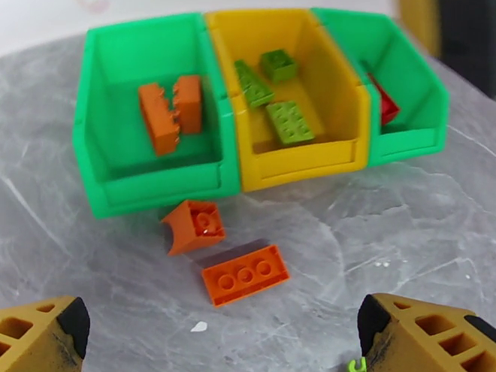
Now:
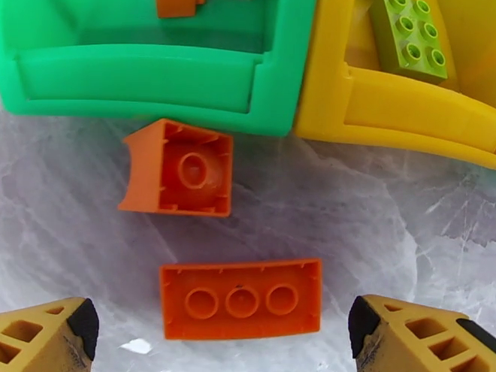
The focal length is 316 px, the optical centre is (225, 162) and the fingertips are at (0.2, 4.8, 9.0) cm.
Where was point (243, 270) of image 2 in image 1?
[241, 260]
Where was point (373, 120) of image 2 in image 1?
[274, 173]
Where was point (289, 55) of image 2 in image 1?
[230, 159]
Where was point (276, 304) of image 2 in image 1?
[262, 272]
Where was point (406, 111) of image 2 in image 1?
[288, 163]
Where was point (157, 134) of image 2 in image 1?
[185, 208]
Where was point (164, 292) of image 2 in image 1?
[207, 283]
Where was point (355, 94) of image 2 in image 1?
[262, 165]
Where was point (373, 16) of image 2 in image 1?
[268, 118]
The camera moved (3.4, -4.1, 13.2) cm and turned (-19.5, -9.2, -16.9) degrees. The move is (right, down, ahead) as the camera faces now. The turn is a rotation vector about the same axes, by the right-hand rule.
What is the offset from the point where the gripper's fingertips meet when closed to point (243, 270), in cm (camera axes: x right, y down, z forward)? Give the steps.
Match in image 1: (241, 260)
Lens distortion: small
With the camera's turn undone = (241, 260) rotated by (19.5, 9.2, 16.9) degrees = (278, 159)
Parallax in y = 159 − 270 = -111 px
Pixels from centre = 159 − 162 = -3 px
Depth = (focal length × move down − pixels from centre × move ahead) / parallax = (316 × (-4.1) − (-3) × 13.2) / (-111) = (-1295.6 − (-39.6)) / (-111) = -1256 / (-111) = 11.3 cm
Right of the camera ≈ 0.7 cm
Down from the camera ≈ 4.1 cm
From the fingertips = (right, down, depth) − fingertips = (0.7, 4.1, 11.3) − (0.2, 4.8, 9.0) = (0.5, -0.7, 2.3) cm
Between the fingers? no
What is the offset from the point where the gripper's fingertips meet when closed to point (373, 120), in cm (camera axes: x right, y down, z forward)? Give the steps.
Match in image 1: (274, 173)
Lens distortion: too large to triangulate
Depth ≈ 10.1 cm
Right of the camera ≈ 5.2 cm
Down from the camera ≈ -1.5 cm
From the fingertips = (right, down, depth) − fingertips = (5.2, -1.5, 10.1) − (0.2, 4.8, 9.0) = (5.0, -6.3, 1.1) cm
Between the fingers? no
